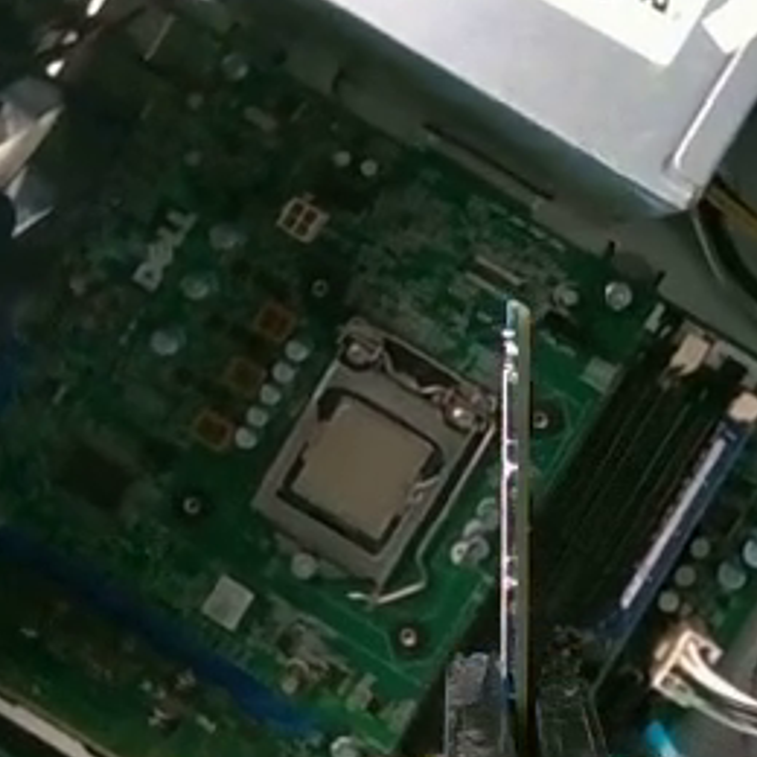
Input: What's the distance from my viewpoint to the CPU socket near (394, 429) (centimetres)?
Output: 33.6
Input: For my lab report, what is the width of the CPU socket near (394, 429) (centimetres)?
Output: 4.9
